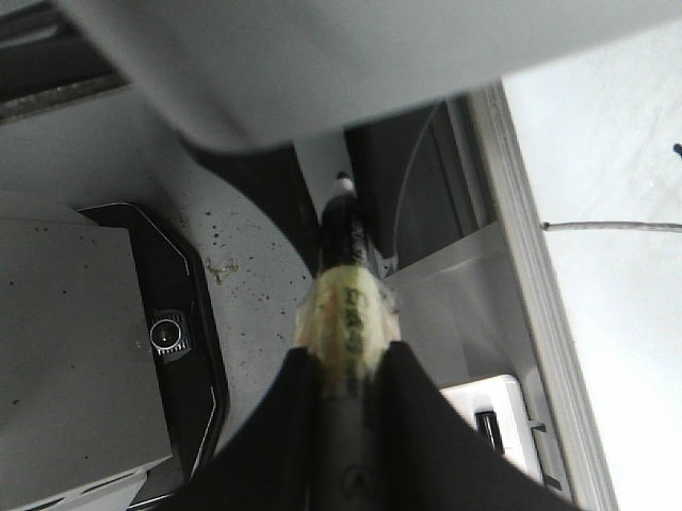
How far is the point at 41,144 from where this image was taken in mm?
1064

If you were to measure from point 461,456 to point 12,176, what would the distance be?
3.913 feet

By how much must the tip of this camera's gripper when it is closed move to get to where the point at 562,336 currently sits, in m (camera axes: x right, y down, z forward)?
(0.107, 0.014, 0.144)

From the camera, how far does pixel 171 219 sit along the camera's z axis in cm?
107.6

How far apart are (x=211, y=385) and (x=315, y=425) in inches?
34.31

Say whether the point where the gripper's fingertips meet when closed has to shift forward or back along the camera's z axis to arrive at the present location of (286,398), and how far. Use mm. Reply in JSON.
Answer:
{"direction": "back", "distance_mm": 28}

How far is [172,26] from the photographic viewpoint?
0.145 ft

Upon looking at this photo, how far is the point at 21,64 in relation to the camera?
0.350ft

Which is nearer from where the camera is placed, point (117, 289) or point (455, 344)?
point (455, 344)

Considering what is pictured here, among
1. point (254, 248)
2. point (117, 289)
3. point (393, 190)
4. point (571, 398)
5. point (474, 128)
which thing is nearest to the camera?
point (393, 190)

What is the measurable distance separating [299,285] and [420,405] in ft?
3.280

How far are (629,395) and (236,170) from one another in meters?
0.217

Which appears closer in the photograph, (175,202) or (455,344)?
(455,344)

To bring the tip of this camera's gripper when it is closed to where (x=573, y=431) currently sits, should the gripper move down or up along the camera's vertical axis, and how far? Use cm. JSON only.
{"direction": "down", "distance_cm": 6.0}

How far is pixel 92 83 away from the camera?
0.372ft

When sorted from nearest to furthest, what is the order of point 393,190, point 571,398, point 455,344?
point 393,190 < point 571,398 < point 455,344

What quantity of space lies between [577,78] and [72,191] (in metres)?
1.036

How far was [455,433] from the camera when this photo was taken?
0.257 feet

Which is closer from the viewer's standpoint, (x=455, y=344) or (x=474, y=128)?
(x=474, y=128)

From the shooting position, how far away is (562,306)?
0.262 metres

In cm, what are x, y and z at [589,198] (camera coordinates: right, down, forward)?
(11.8, -2.2, 25.3)

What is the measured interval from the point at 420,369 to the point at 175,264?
2.966 ft

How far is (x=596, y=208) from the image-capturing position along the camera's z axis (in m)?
0.251

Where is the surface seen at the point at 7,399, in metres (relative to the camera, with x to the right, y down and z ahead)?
(-0.323, 0.149, 0.504)

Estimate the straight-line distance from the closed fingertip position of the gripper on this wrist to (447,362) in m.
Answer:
0.445

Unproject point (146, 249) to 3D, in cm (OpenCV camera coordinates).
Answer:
(-34.5, 0.9, 91.0)

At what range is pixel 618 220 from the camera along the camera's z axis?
24.5cm
